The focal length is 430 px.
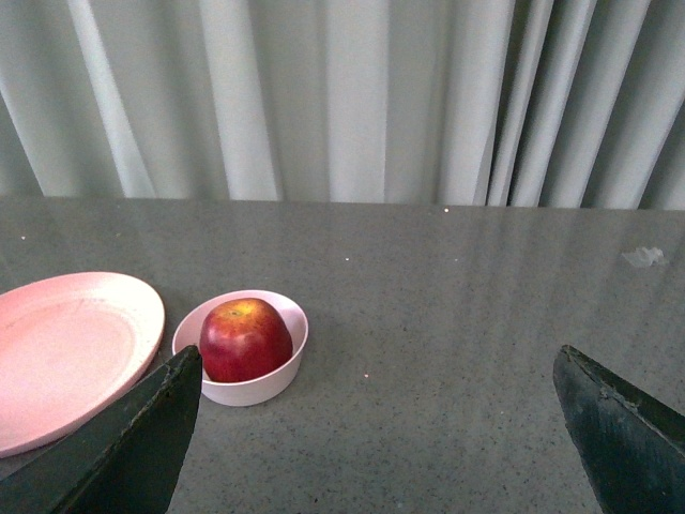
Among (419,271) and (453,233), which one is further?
(453,233)

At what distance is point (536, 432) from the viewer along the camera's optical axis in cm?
35.3

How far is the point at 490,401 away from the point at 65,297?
47.8cm

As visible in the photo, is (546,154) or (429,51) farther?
(546,154)

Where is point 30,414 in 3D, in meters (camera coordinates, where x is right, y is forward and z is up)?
(-0.269, 0.364, -0.132)

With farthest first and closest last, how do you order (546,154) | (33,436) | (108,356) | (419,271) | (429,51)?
(546,154) > (429,51) > (419,271) > (108,356) > (33,436)

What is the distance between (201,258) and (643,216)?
70.0 centimetres

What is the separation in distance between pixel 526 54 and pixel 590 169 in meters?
0.216

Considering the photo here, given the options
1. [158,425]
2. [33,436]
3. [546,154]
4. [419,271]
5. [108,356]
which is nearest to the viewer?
[158,425]

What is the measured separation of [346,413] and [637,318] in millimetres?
351

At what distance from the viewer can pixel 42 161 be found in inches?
28.55

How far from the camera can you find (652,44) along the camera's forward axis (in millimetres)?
562

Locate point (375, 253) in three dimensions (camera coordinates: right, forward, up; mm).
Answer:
(45, 596, 12)

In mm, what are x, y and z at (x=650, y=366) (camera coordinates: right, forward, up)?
(301, 413, -102)

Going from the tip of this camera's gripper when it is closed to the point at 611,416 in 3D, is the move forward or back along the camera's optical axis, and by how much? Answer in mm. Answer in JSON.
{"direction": "back", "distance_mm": 20}

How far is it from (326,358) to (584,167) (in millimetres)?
513

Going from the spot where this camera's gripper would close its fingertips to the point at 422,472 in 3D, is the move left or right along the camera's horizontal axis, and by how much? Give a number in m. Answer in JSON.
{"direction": "right", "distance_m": 0.053}

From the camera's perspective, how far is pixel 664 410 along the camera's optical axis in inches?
3.01

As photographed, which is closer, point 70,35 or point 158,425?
point 158,425

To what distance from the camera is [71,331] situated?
1.487 ft

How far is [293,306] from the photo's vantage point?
1.407 feet

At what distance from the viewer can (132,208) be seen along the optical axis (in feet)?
2.388

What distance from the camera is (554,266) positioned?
1.853 ft

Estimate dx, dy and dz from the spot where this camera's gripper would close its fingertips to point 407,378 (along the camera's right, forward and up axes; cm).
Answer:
(5.3, 30.1, -8.7)

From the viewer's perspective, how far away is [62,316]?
0.474m

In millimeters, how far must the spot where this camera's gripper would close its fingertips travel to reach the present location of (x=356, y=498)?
254

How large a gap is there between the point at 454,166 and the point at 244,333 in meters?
0.471
